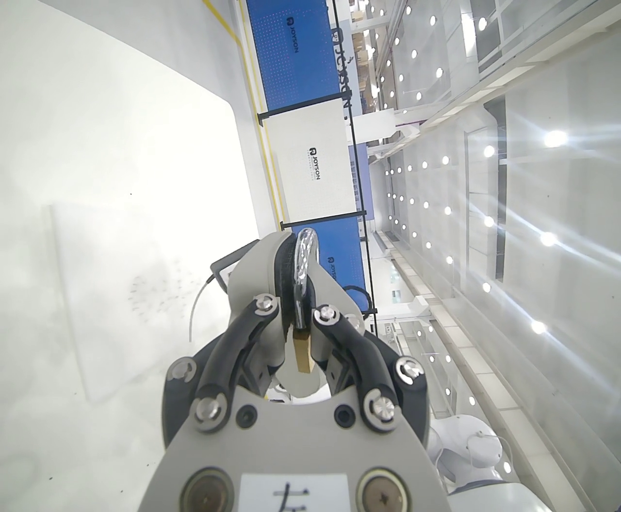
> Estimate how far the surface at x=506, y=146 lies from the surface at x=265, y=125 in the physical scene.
About 5680 millimeters
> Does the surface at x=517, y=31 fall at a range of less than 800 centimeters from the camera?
Yes
